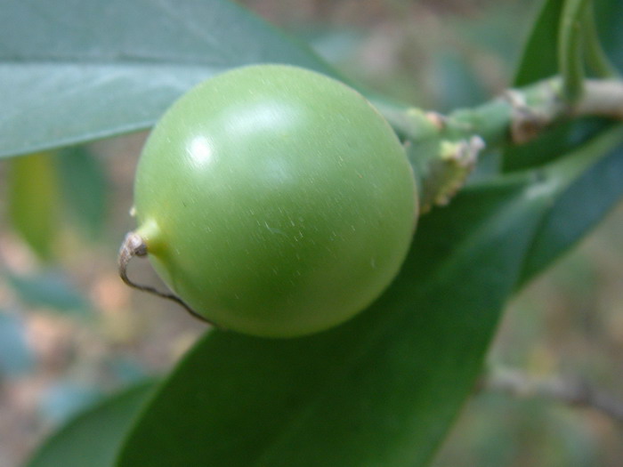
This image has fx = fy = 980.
> Which is nearest the camera out of the brown stem remnant and the narrow elongated leaf at <35, 202>? Tell me briefly.
That would be the brown stem remnant.
